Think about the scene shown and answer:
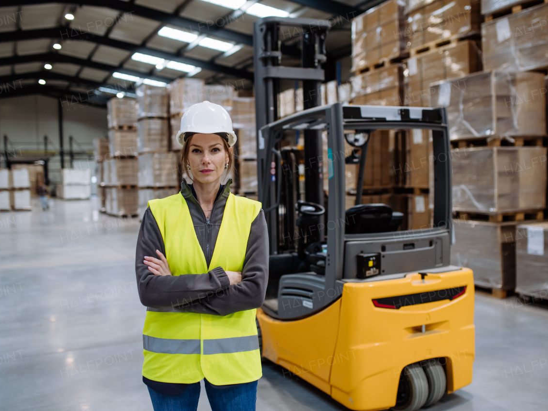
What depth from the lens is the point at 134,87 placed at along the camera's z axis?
2586 cm

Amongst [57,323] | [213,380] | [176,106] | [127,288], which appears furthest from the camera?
[176,106]

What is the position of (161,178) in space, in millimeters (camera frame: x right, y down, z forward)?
(-2931, -693, 11932)

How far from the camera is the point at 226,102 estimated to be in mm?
10513

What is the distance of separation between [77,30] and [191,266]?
58.4 feet

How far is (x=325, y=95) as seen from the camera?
926cm

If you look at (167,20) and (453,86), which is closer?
(453,86)

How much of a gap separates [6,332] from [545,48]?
614cm

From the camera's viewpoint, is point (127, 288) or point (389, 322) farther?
point (127, 288)

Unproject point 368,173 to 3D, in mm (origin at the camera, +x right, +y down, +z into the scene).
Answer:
(1319, -442, 6318)

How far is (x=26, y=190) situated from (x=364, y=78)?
61.2 feet

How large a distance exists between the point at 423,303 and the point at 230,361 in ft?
4.98

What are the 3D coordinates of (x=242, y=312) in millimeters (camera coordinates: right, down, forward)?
(-99, 341, 1448)

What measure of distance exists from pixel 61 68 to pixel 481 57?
23.4 m

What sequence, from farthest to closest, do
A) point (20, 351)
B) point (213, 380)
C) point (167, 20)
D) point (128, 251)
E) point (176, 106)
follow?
point (167, 20)
point (176, 106)
point (128, 251)
point (20, 351)
point (213, 380)

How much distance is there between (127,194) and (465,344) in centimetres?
1362

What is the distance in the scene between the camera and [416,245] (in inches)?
105

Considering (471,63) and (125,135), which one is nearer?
(471,63)

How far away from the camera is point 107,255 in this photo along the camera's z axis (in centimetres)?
841

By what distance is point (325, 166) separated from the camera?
543 centimetres

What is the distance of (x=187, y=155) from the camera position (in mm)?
1466

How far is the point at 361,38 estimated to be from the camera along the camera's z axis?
270 inches

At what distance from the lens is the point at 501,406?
2.72 m
